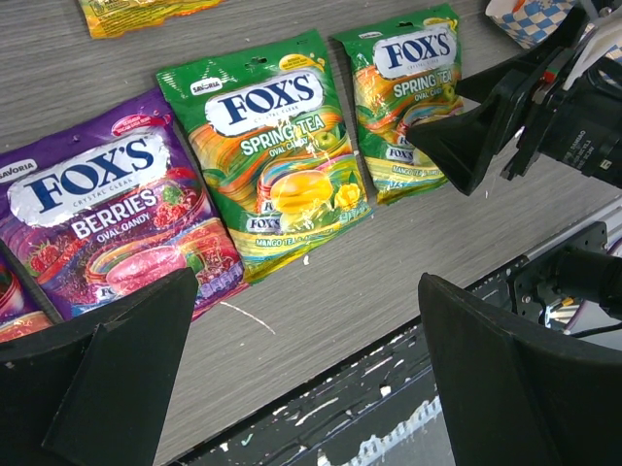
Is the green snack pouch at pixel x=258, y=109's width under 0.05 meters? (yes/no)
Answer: no
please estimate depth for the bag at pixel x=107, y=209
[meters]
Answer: That's 0.245 meters.
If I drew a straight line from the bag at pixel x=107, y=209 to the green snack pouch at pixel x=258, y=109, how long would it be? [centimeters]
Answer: 12.5 centimeters or so.
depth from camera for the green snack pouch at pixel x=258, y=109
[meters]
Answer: 0.280 meters from the camera.
